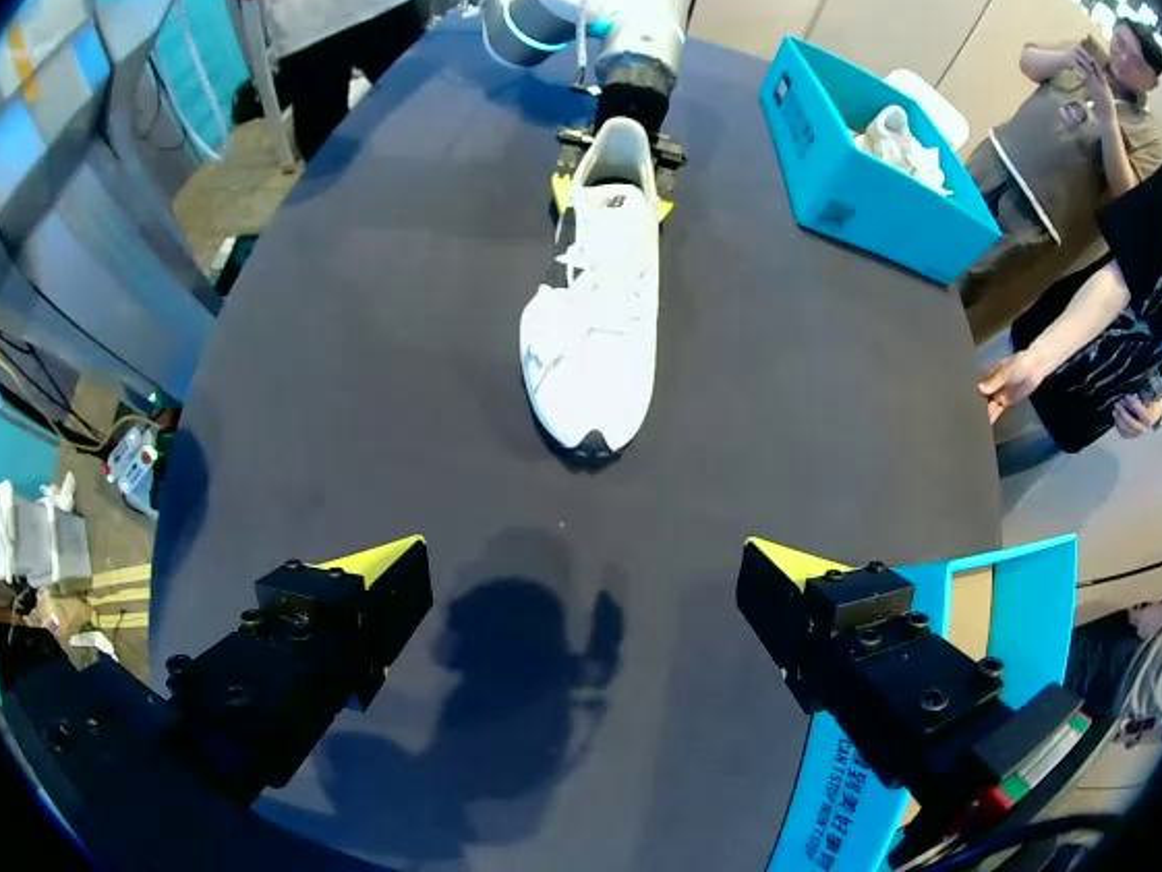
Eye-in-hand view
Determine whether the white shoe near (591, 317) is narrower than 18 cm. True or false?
True

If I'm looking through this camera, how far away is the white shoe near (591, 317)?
30.3 cm.

